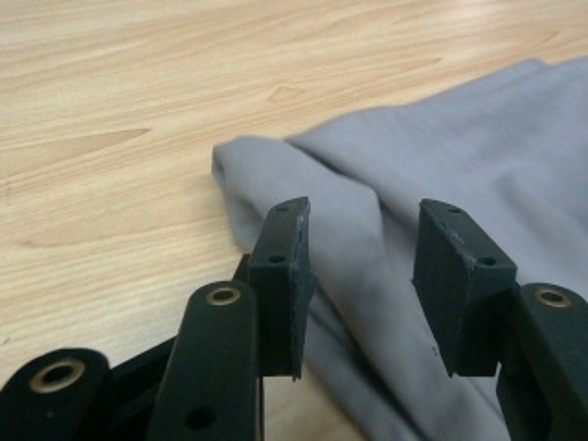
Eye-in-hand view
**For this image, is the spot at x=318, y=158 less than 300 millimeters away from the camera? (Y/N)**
Y.

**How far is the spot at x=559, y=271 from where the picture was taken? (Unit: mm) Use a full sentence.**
Measured from the camera, the spot at x=559, y=271 is 152 millimeters away.

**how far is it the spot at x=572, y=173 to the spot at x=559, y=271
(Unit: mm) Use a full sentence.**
distance from the spot at x=572, y=173 to the spot at x=559, y=271 is roughly 58 millimeters

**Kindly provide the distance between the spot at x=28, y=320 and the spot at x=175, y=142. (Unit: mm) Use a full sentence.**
The spot at x=28, y=320 and the spot at x=175, y=142 sit about 98 millimeters from each other.

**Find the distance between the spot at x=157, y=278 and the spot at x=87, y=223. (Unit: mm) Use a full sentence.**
In the real scene, the spot at x=157, y=278 and the spot at x=87, y=223 are separated by 43 millimeters, point to point.

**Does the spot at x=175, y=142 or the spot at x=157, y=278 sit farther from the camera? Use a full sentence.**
Of the spot at x=175, y=142 and the spot at x=157, y=278, the one with the larger depth is the spot at x=175, y=142.

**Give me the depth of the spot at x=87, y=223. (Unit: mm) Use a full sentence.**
From the viewpoint of this photo, the spot at x=87, y=223 is 174 millimeters away.

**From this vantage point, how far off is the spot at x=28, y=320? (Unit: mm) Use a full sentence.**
The spot at x=28, y=320 appears at a camera distance of 150 millimeters.

